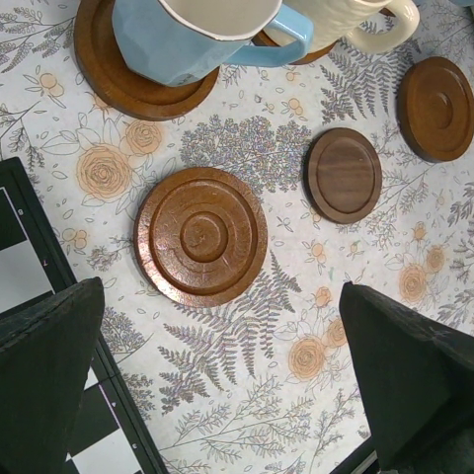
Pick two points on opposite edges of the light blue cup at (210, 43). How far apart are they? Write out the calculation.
Physical size ~ 12.0 cm
Edge pixels: (118, 43), (309, 43)
Size in pixels = 309 - 118 = 191 px
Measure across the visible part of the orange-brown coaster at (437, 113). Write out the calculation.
Physical size ~ 10.9 cm
Edge pixels: (436, 57), (436, 161)
Size in pixels = 161 - 57 = 104 px
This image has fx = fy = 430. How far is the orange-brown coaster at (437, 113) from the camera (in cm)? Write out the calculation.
Depth = focal length * physical size / size in pixels = 430 * 10.9 / 104 = 45.1 cm
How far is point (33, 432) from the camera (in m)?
0.095
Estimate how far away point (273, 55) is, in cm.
28.0
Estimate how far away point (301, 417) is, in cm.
38.5
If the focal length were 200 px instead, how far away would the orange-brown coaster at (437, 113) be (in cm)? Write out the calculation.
Depth = focal length * physical size / size in pixels = 200 * 10.9 / 104 = 21.0 cm
